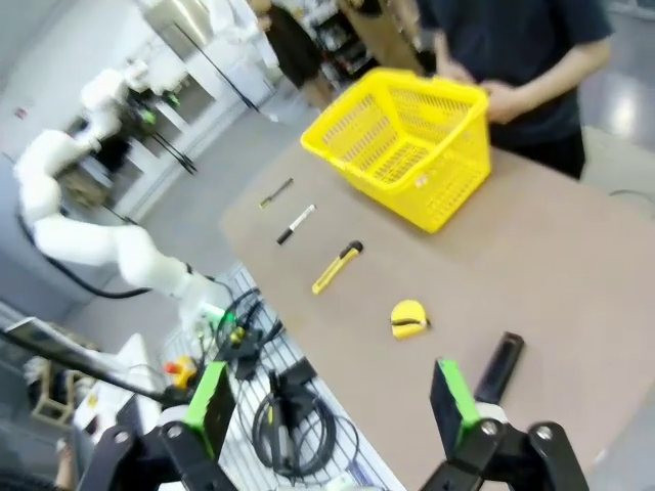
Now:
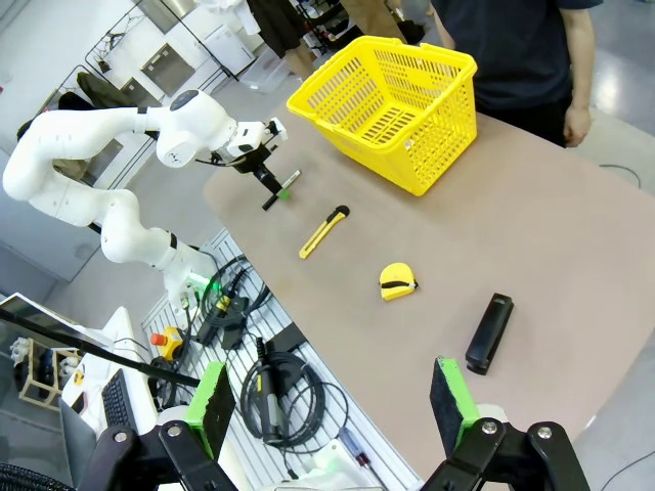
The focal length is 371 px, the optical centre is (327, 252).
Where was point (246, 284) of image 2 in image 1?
[260, 316]
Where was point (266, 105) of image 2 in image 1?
[286, 136]
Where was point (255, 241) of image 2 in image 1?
[269, 275]
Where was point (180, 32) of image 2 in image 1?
[201, 62]
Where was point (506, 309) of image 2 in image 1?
[516, 348]
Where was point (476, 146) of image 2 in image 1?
[490, 181]
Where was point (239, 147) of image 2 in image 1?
moved
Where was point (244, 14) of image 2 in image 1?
[263, 47]
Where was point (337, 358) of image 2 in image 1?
[347, 393]
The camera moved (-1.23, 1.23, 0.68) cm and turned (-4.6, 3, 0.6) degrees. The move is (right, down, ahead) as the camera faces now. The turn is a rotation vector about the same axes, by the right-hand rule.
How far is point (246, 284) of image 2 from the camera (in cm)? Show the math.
Same point in image 1: (260, 316)
Lens distortion: small
Corrected for the turn = (260, 316) rotated by (4.6, -3, -0.6) degrees = (241, 287)
Parallax in x = 241 - 246 = -5 px, too small to triangulate
Estimated depth: about 105.6 cm
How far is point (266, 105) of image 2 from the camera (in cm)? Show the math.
Same point in image 1: (286, 136)
Lens distortion: too large to triangulate
Estimated depth: about 309.9 cm
